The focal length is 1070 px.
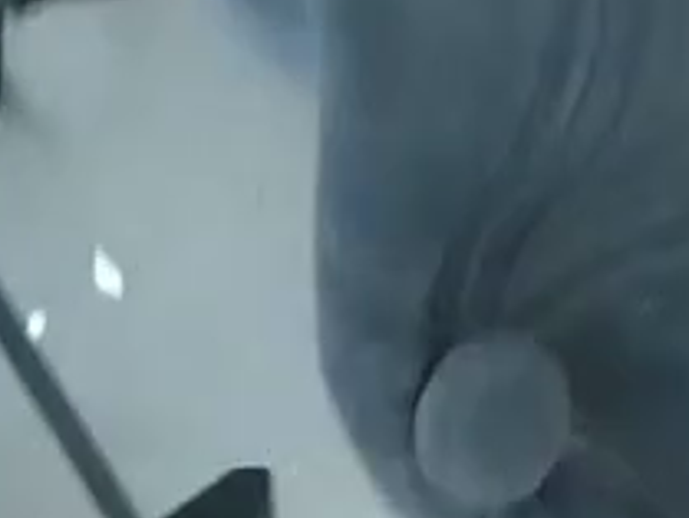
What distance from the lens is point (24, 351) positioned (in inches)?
64.63

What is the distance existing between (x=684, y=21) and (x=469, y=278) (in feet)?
0.119

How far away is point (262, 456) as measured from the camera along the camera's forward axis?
150.2 cm

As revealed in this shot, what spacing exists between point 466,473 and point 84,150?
1427 mm

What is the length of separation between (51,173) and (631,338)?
146.3 cm

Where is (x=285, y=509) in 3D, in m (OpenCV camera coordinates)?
(-0.083, 0.358, 1.510)

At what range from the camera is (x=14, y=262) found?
1.594 meters

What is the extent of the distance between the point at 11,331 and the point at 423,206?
1.620 metres

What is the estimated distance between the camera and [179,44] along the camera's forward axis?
1.357m

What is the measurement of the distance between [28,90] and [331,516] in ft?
2.353

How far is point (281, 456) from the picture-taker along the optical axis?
148.7 centimetres

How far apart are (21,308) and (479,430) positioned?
1.590 metres

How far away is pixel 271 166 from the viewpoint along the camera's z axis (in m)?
1.355

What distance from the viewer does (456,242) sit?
0.112 metres

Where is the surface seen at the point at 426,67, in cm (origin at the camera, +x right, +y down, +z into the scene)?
(0.8, -1.9, 10.9)

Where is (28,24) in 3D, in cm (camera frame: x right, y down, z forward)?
(-41.8, -30.9, 144.8)

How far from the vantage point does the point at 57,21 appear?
142.5 cm

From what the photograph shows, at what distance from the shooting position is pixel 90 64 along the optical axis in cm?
142.4
